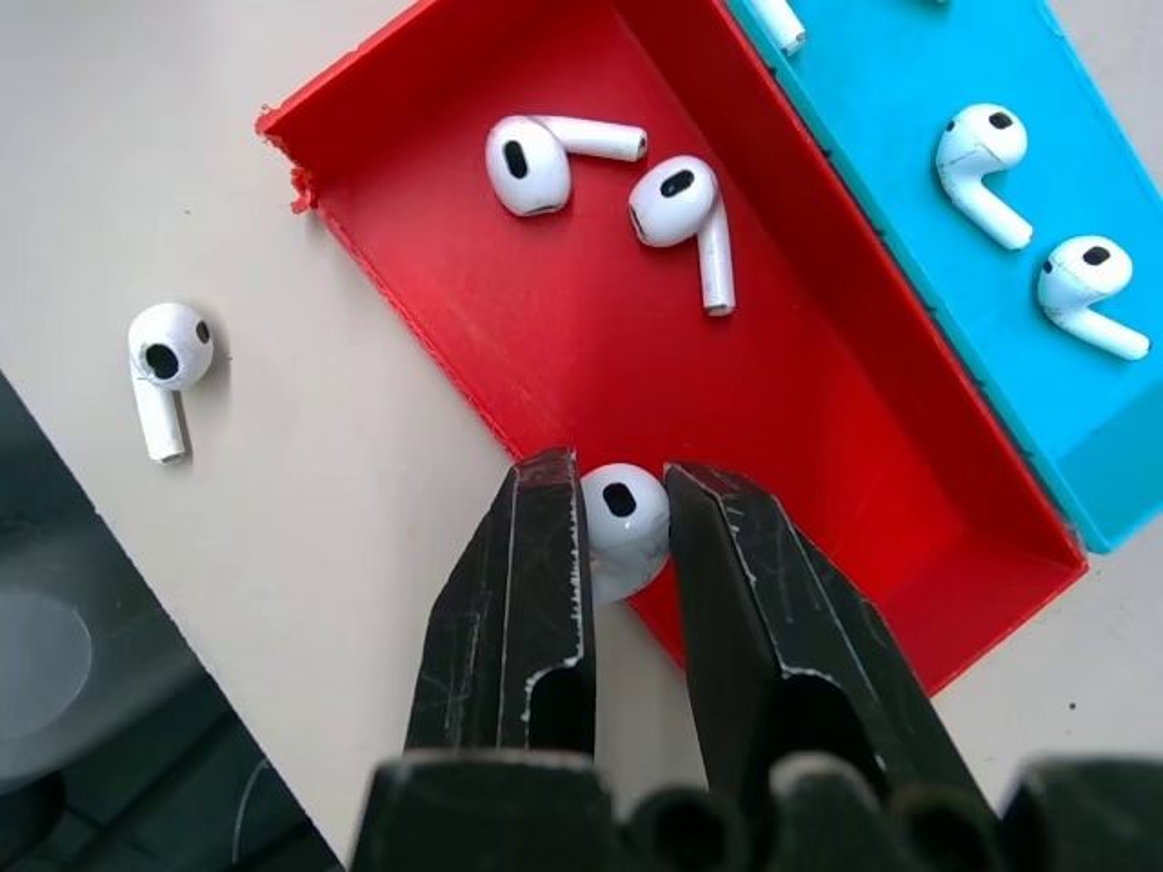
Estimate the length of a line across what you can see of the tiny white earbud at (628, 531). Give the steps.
True span ≈ 1.9 cm
Opposite edges: (621, 464), (636, 591)
Span in the image = √((636 − 621)² + (591 − 464)²) = 128 px
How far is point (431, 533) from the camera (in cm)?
14.6
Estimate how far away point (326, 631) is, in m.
0.15
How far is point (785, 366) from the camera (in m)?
0.15
